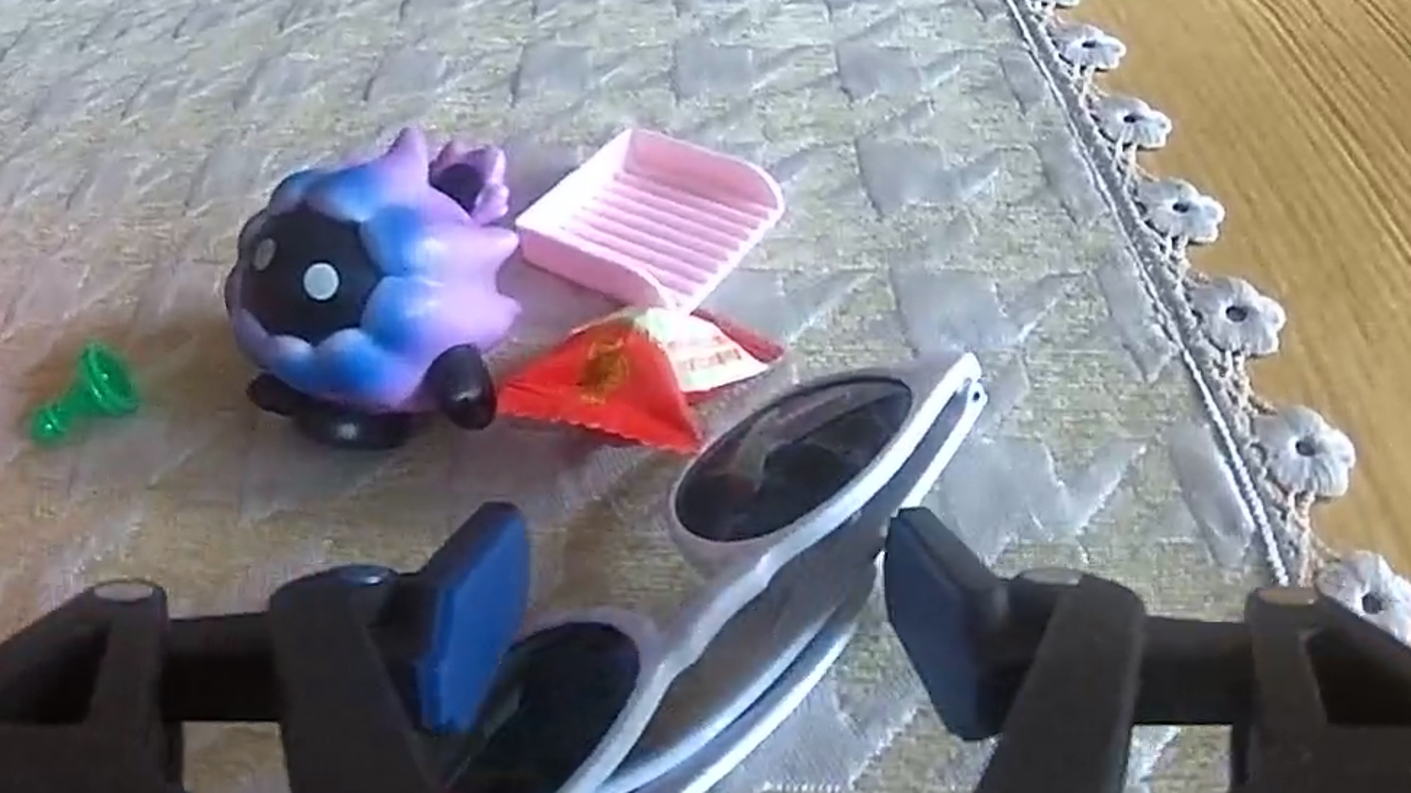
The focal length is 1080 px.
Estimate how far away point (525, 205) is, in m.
0.25
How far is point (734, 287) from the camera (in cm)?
22.2
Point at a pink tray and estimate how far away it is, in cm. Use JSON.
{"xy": [657, 221], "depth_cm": 23.3}
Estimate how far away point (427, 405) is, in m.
0.18
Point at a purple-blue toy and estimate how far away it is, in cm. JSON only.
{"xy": [367, 305], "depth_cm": 17.1}
